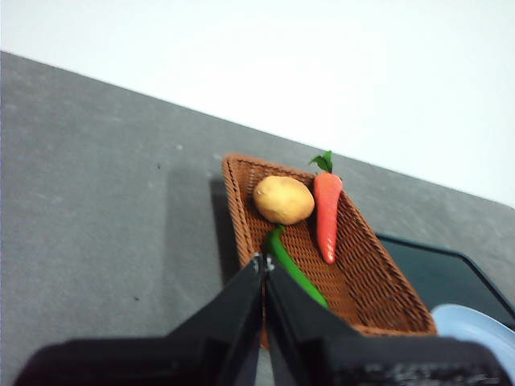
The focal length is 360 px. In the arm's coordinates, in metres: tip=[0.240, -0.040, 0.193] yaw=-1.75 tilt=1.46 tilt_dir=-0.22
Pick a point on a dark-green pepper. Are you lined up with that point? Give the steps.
Dark-green pepper: pixel (294, 266)
Going straight down, the gripper lands: below the picture
Gap right in the picture ~ 0.088 m
Gap up in the picture ~ 0.196 m
Picture right, in the arm's axes = (cos(yaw), sin(yaw)) = (cos(-1.75), sin(-1.75)) = (-0.178, -0.984)
Picture up, in the arm's axes = (-sin(yaw), cos(yaw)) = (0.984, -0.178)
Move = gap right * picture right + gap up * picture up = 0.088 * (-0.178, -0.984) + 0.196 * (0.984, -0.178) = (0.177, -0.121) m
New position = tip + move = (0.240, -0.040) + (0.177, -0.121) = (0.417, -0.161) m
Length of the move = sqrt(0.177**2 + (-0.121)**2) = 0.214 m
Lined up (within 0.02 m)? 0.214 >= 0.02, so no
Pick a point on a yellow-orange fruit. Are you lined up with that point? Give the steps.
Yellow-orange fruit: pixel (284, 199)
Going straight down, the gripper lands: below the picture
Gap right in the picture ~ 0.072 m
Gap up in the picture ~ 0.294 m
Picture right, in the arm's axes = (cos(yaw), sin(yaw)) = (cos(-1.75), sin(-1.75)) = (-0.178, -0.984)
Picture up, in the arm's axes = (-sin(yaw), cos(yaw)) = (0.984, -0.178)
Move = gap right * picture right + gap up * picture up = 0.072 * (-0.178, -0.984) + 0.294 * (0.984, -0.178) = (0.276, -0.123) m
New position = tip + move = (0.240, -0.040) + (0.276, -0.123) = (0.516, -0.163) m
Length of the move = sqrt(0.276**2 + (-0.123)**2) = 0.302 m
Lined up (within 0.02 m)? 0.302 >= 0.02, so no
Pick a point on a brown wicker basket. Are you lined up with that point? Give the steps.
Brown wicker basket: pixel (378, 284)
Going straight down, the gripper lands: below the picture
Gap right in the picture ~ 0.191 m
Gap up in the picture ~ 0.210 m
Picture right, in the arm's axes = (cos(yaw), sin(yaw)) = (cos(-1.75), sin(-1.75)) = (-0.178, -0.984)
Picture up, in the arm's axes = (-sin(yaw), cos(yaw)) = (0.984, -0.178)
Move = gap right * picture right + gap up * picture up = 0.191 * (-0.178, -0.984) + 0.210 * (0.984, -0.178) = (0.173, -0.225) m
New position = tip + move = (0.240, -0.040) + (0.173, -0.225) = (0.413, -0.265) m
Length of the move = sqrt(0.173**2 + (-0.225)**2) = 0.284 m
Lined up (within 0.02 m)? 0.284 >= 0.02, so no
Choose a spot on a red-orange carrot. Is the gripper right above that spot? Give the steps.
Red-orange carrot: pixel (327, 215)
Going straight down, the gripper lands: below the picture
Gap right in the picture ~ 0.136 m
Gap up in the picture ~ 0.307 m
Picture right, in the arm's axes = (cos(yaw), sin(yaw)) = (cos(-1.75), sin(-1.75)) = (-0.178, -0.984)
Picture up, in the arm's axes = (-sin(yaw), cos(yaw)) = (0.984, -0.178)
Move = gap right * picture right + gap up * picture up = 0.136 * (-0.178, -0.984) + 0.307 * (0.984, -0.178) = (0.278, -0.188) m
New position = tip + move = (0.240, -0.040) + (0.278, -0.188) = (0.518, -0.228) m
Length of the move = sqrt(0.278**2 + (-0.188)**2) = 0.336 m
Lined up (within 0.02 m)? 0.336 >= 0.02, so no
